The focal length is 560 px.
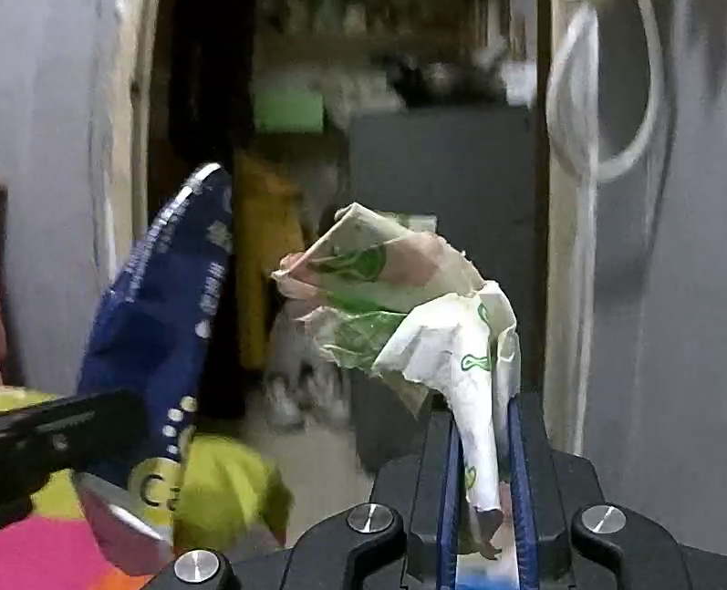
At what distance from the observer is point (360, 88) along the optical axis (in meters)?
1.981

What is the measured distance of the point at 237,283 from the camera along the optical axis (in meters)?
1.700

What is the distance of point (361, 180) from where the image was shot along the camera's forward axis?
114.4cm

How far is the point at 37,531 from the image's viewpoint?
0.287 meters

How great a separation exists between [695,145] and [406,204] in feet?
2.078

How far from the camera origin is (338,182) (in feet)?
6.231

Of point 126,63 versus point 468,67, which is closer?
point 126,63

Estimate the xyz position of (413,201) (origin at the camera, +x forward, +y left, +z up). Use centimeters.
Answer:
(116.0, -10.3, 19.6)

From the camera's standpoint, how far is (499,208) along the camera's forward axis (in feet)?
3.854

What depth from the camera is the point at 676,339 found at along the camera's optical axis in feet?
2.321

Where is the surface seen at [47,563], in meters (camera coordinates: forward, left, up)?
(0.258, 0.188, -0.151)

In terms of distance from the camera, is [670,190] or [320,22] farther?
[320,22]

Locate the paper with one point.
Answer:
(426,314)

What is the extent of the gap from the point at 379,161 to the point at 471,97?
0.359m

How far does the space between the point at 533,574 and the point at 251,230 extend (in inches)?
67.27

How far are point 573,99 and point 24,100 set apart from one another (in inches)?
34.99

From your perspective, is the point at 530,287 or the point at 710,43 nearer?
the point at 710,43

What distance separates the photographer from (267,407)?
64.35 inches
